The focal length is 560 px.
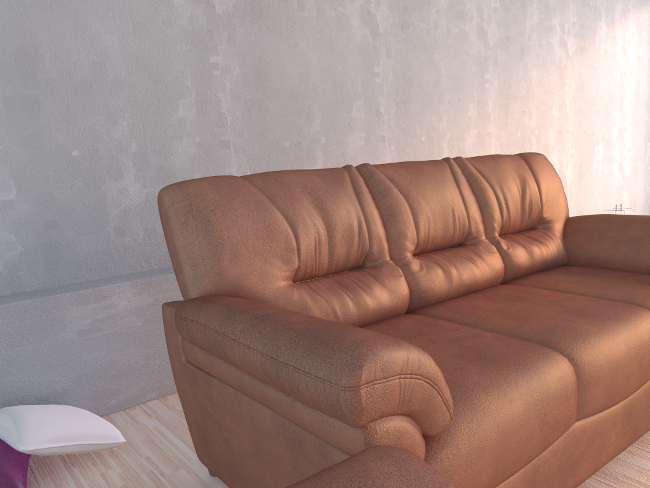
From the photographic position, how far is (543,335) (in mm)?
1643

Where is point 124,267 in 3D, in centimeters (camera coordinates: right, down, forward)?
(-88, 10, 248)

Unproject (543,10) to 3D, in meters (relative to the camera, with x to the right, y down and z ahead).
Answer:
(1.66, -1.77, 4.27)

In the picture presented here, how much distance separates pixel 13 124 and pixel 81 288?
680mm

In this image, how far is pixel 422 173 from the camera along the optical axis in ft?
7.29

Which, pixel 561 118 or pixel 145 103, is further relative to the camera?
pixel 561 118

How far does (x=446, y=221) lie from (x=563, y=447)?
0.95 m

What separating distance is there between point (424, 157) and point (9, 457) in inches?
108

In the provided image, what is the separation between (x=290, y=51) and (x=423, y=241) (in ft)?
4.52

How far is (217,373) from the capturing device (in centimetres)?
146

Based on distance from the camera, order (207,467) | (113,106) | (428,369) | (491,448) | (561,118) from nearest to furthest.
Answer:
(428,369), (491,448), (207,467), (113,106), (561,118)

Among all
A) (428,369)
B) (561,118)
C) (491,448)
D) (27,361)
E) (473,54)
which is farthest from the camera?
(561,118)

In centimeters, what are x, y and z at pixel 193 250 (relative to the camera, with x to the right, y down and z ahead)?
(-38, 2, 162)

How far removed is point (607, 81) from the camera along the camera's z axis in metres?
4.97

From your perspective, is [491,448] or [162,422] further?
[162,422]

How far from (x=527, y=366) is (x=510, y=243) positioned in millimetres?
1034

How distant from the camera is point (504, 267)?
2.28 m

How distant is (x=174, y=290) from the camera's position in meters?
2.45

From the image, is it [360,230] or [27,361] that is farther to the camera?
[27,361]

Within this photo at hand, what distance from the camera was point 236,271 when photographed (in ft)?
5.36

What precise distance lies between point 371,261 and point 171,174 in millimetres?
1120

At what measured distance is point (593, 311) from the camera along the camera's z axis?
183cm

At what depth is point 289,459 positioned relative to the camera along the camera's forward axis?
1271mm
